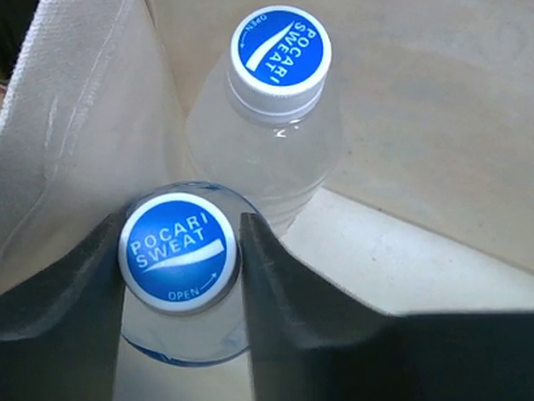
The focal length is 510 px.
(1) Please report the distance between the lens and the Pocari Sweat bottle at <262, 126>. Report lengths in inches. Round it. Just the number.
Solution: 6
(2) Okay, the canvas bag versus the blue label at <280, 42>: which one's closer to the camera?
Solution: blue label
(3) will need to grip the blue label at <280, 42>, how wide is it
Report lengths in inches. Round it. Just the number.
Solution: 1
